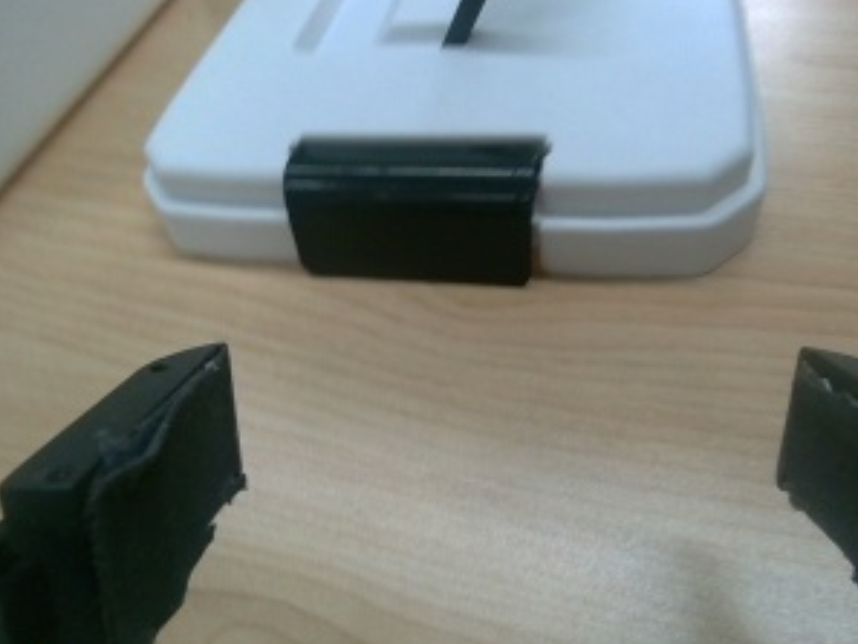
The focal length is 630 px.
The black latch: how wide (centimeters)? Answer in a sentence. The estimated width of the black latch is 3.8 centimetres.
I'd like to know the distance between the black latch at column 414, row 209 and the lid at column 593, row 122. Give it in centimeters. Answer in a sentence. From the black latch to the lid it is 5.3 centimetres.
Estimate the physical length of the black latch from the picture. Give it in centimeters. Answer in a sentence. Based on the photo, the length of the black latch is estimated at 6.7 centimetres.
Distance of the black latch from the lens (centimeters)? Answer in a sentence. The distance from the camera to the black latch is 16.5 centimetres.
